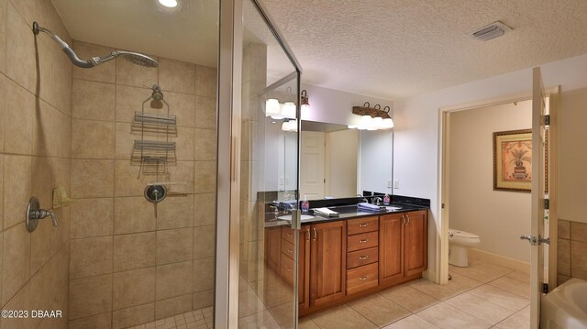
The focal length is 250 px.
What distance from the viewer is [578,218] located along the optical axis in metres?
1.99

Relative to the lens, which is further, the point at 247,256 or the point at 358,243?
the point at 358,243

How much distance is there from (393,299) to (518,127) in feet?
9.33

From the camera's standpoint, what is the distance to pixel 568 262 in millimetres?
2025

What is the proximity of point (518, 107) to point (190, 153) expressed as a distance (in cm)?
412

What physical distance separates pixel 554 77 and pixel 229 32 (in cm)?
284

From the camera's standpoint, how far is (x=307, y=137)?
285cm

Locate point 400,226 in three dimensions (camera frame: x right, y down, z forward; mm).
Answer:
(1222, 713, 2816)

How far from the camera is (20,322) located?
1.08m

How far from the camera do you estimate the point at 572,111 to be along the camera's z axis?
80.0 inches

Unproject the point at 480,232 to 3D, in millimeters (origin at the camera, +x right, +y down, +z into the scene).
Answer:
(2776, 1009, 3664)

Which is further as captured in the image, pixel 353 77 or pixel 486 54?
pixel 353 77

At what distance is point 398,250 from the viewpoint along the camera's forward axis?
2.81 metres

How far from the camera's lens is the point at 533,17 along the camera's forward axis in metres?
1.51

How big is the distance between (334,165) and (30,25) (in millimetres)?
2622

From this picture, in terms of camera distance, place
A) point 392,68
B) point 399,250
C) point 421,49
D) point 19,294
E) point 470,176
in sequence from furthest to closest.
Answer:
point 470,176
point 399,250
point 392,68
point 421,49
point 19,294

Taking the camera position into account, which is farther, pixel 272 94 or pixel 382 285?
pixel 382 285

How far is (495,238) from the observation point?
350cm

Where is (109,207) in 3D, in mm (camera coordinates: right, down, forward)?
(-1315, 308, 1762)

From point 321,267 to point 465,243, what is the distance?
2291 millimetres

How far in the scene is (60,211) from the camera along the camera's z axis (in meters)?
1.49

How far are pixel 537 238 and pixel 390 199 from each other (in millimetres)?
1798

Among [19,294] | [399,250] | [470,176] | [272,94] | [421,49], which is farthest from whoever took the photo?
[470,176]
